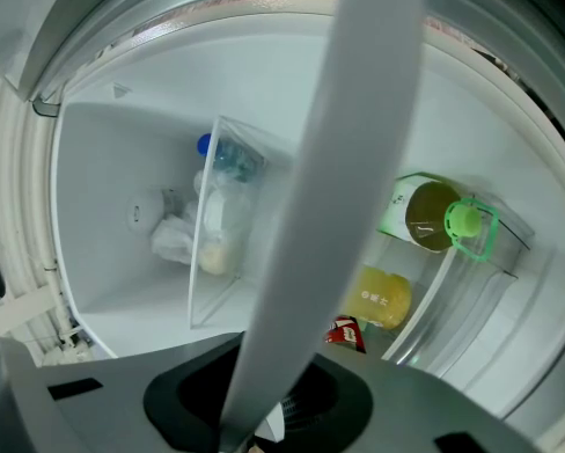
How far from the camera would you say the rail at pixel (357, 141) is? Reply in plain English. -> Looking through the camera, the rail at pixel (357, 141) is about 38 mm away.
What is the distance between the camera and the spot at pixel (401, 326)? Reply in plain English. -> The spot at pixel (401, 326) sits 258 mm from the camera.
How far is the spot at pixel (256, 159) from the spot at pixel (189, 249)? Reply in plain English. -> The straight-line distance between the spot at pixel (256, 159) and the spot at pixel (189, 249) is 286 mm.
